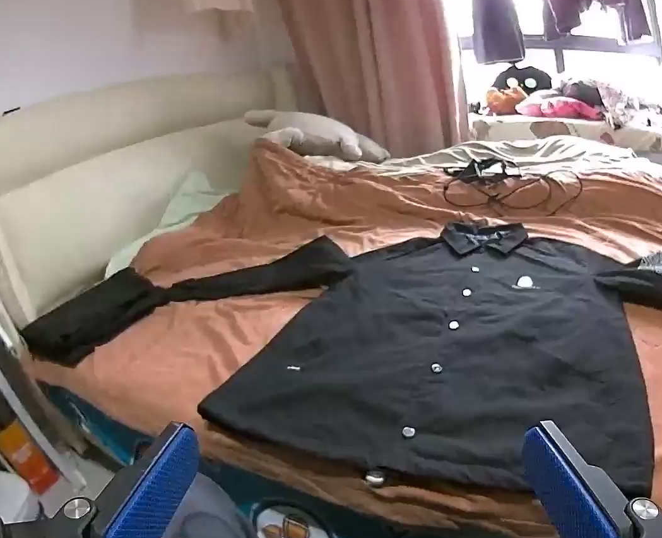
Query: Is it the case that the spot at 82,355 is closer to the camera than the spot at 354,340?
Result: No
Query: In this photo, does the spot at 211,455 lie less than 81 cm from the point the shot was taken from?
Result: Yes
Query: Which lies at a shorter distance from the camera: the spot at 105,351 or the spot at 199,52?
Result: spot at 105,351
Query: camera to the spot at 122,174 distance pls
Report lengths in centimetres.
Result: 118.2
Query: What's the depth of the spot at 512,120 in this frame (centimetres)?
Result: 166.2
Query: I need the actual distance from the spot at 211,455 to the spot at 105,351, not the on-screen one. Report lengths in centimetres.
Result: 35.9
